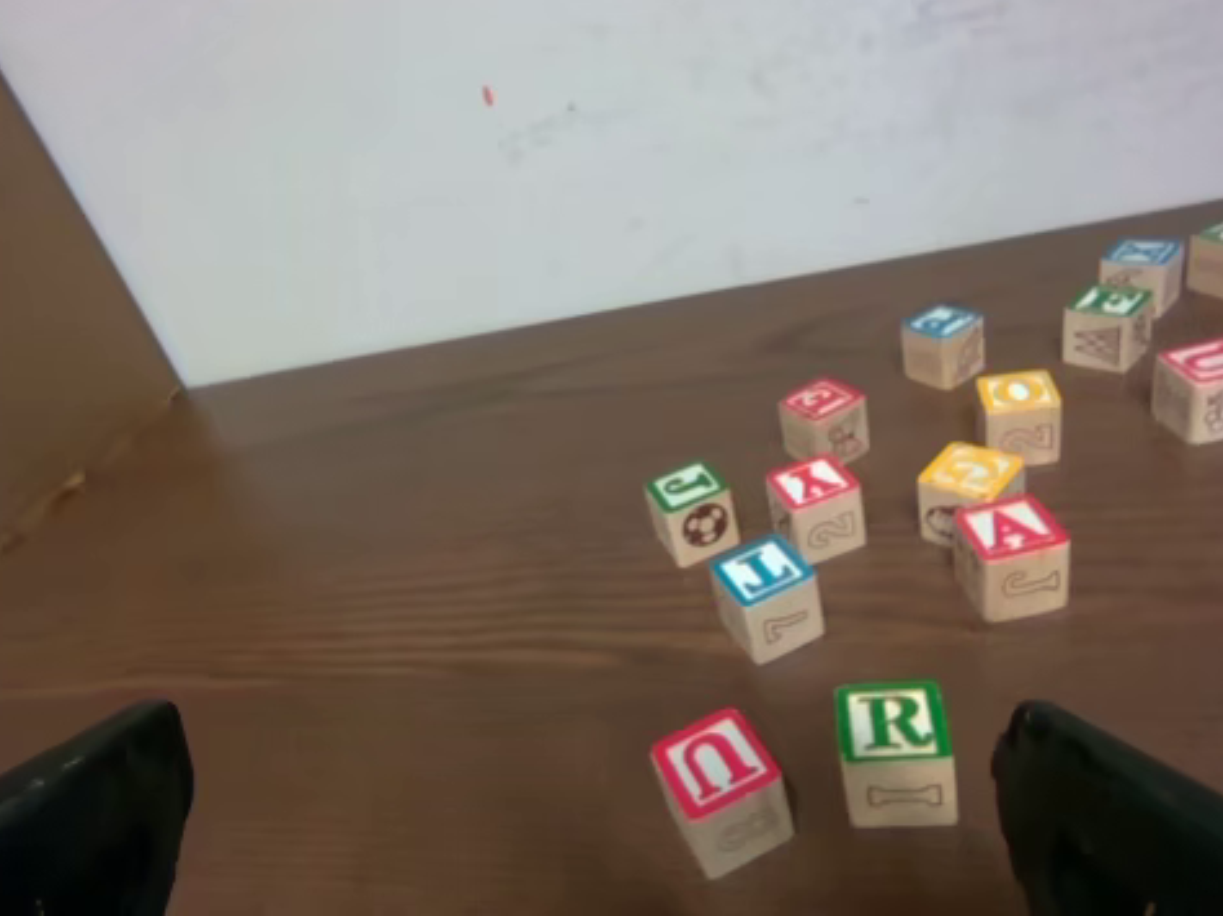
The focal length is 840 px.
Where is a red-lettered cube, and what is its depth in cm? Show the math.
Location: (1213, 375)
Opposite edges: (1212, 341), (1212, 439)
Span in pixels = 439 - 341 = 98 px
Physical span ≈ 4.1 cm
Distance from the camera = focal length × physical span / span in pixels = 840 × 4.1 / 98 = 35.1 cm
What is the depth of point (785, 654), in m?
0.310
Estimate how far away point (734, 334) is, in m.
0.542
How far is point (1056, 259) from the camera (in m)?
0.514
